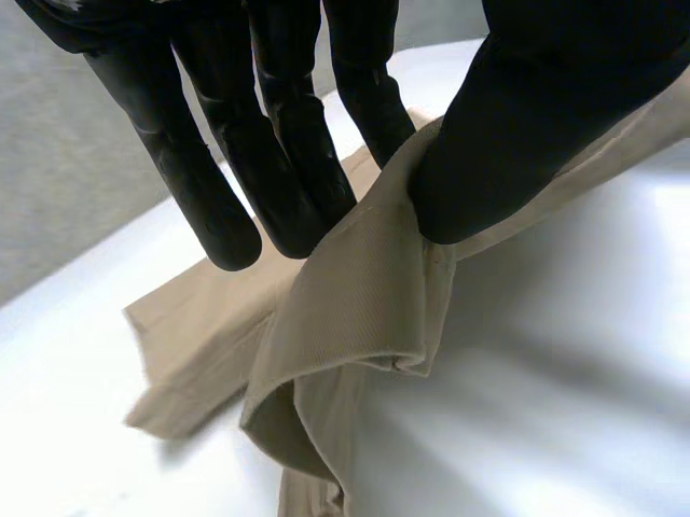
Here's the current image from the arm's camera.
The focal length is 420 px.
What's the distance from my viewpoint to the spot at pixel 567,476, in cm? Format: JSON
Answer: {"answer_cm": 21.6}
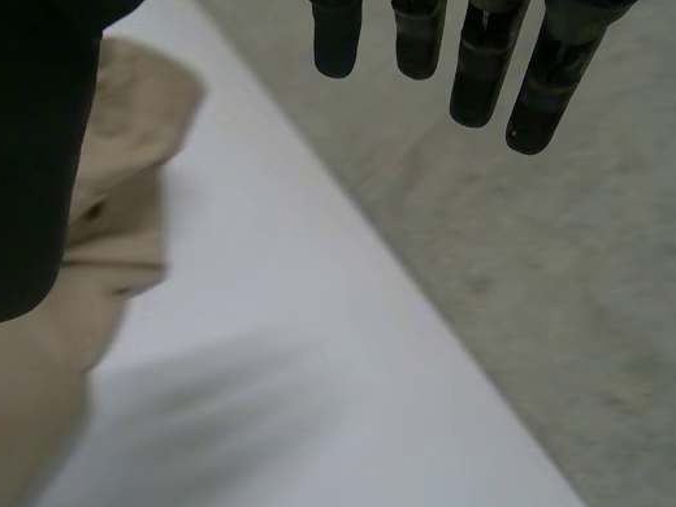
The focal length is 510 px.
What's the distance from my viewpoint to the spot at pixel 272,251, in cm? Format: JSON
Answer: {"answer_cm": 50.9}
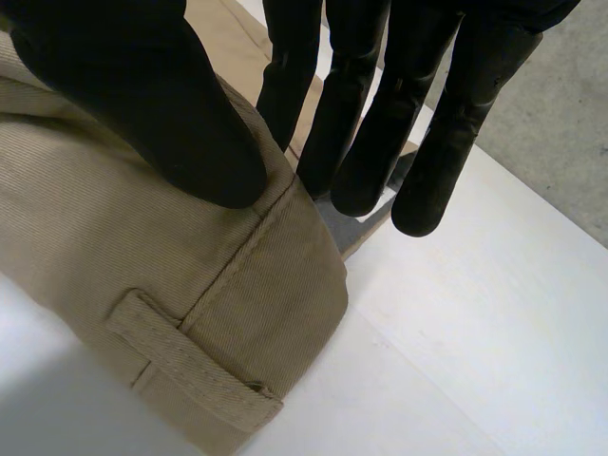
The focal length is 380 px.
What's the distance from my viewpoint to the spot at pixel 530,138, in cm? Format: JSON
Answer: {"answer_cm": 60.5}
